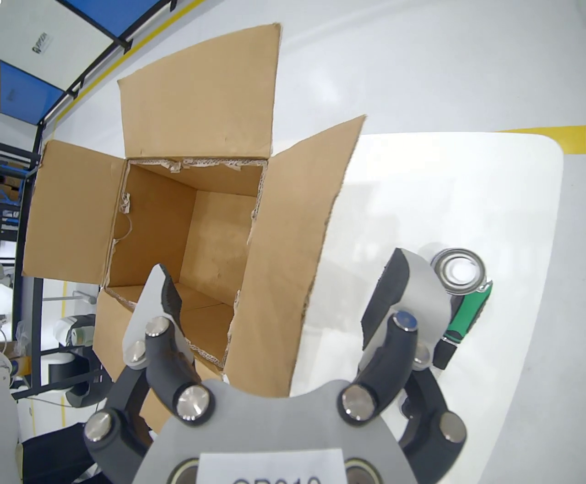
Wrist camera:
Q: What's the depth of the small round metal can seen at (458, 269) in this frame?
1. 6cm
2. 3cm
3. 11cm
4. 18cm
A: 4. 18cm
Q: Does pixel (167, 142) sit beyond the 60cm mark from the camera?
1. Yes
2. No
A: 2. No
Q: Can you measure the small round metal can seen at (458, 269) to pixel (398, 376)?
1. 8cm
2. 17cm
3. 35cm
A: 2. 17cm
Q: i need the depth for pixel (190, 242)
1. 50cm
2. 115cm
3. 33cm
4. 76cm
A: 1. 50cm
Q: What is the distance between pixel (222, 128) and pixel (494, 38), measured point to point?
1. 69cm
2. 118cm
3. 41cm
4. 200cm
A: 2. 118cm
Q: Let me know whether pixel (398, 376) is farther from the camera than 2.7cm.
1. Yes
2. No
A: 1. Yes
Q: Which is further into the scene, pixel (493, 35) or pixel (415, 186)?
1. pixel (415, 186)
2. pixel (493, 35)
A: 2. pixel (493, 35)
Q: Checking: how far is pixel (222, 128) from my camera right now?
1. 14cm
2. 24cm
A: 2. 24cm
